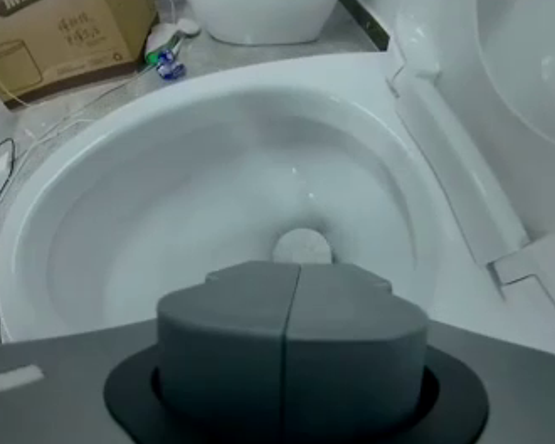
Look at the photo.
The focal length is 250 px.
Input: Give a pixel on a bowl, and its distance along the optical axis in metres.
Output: (165, 180), 0.306 meters
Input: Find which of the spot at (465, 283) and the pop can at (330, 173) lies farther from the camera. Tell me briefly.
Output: I don't see a pop can.
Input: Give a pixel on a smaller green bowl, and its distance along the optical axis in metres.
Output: I don't see the smaller green bowl anywhere in the frame.
